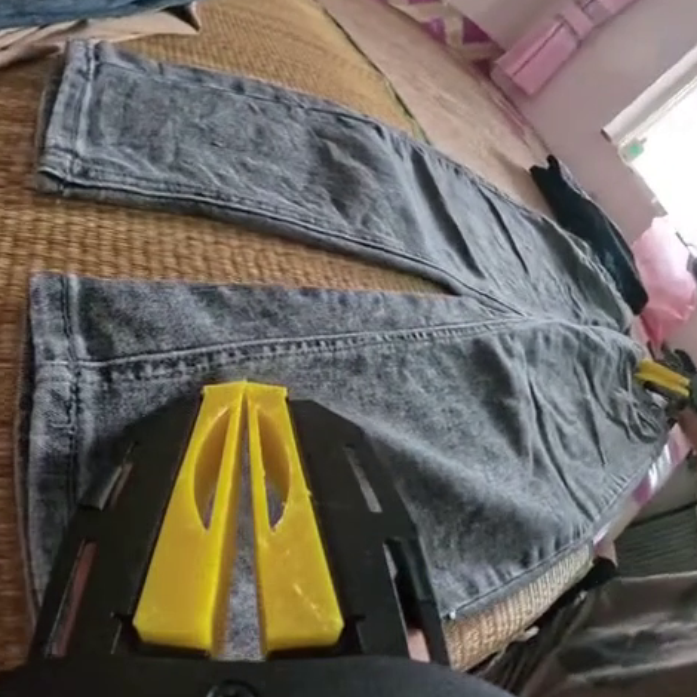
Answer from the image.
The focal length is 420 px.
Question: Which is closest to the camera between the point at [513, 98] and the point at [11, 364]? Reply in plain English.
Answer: The point at [11, 364] sits closer.

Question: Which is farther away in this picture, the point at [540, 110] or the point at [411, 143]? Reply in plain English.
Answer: Looks like the point at [540, 110].

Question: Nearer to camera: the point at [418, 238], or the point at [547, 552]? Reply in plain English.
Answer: That would be the point at [547, 552].

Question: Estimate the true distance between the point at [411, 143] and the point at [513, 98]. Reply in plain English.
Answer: 2.577 m

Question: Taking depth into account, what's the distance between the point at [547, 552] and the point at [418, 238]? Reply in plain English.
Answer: About 0.358 m apart.

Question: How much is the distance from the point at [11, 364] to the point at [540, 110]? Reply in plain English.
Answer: Around 3.141 m, point to point.

